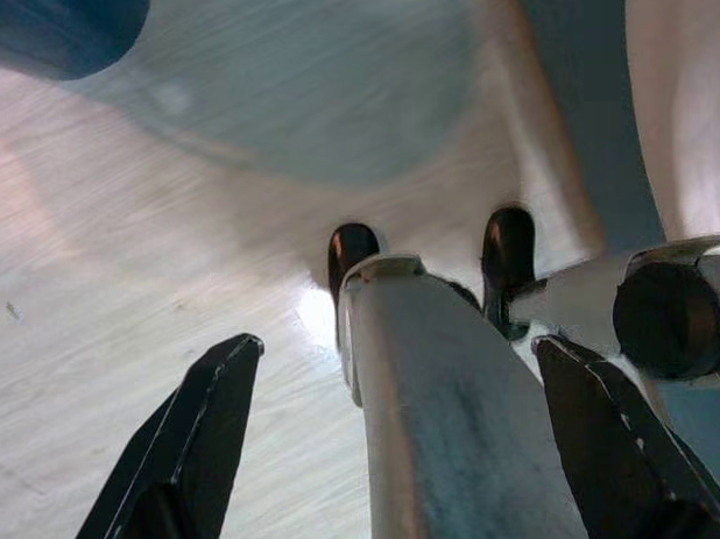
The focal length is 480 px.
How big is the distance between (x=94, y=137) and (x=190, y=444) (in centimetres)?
58.3

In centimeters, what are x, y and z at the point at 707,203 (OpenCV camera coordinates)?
(30.8, -5.9, 41.2)

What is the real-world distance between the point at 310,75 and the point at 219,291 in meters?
0.284

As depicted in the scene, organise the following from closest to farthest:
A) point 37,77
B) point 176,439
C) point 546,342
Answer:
point 176,439
point 546,342
point 37,77

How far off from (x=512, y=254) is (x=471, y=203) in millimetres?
84

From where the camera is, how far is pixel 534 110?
1.915 ft

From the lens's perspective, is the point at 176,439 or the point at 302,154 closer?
the point at 176,439

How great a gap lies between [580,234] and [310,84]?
398 mm

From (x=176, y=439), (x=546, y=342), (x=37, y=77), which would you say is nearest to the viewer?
(x=176, y=439)

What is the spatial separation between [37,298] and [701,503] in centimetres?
66.8

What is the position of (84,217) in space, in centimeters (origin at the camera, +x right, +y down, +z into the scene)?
(-32.8, -6.2, 56.1)

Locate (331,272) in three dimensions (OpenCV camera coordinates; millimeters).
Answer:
(-35, 4, 583)

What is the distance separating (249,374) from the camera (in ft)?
0.354

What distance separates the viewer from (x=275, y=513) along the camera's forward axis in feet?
2.110

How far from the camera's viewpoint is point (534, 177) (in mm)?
605

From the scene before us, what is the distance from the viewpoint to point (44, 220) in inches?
21.92

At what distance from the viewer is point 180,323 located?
591mm

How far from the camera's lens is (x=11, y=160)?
539mm

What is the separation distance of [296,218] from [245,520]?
0.417 metres

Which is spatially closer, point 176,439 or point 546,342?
point 176,439

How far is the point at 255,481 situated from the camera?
63.2 centimetres

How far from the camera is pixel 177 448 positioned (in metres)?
0.072

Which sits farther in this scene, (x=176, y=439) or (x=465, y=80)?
(x=465, y=80)
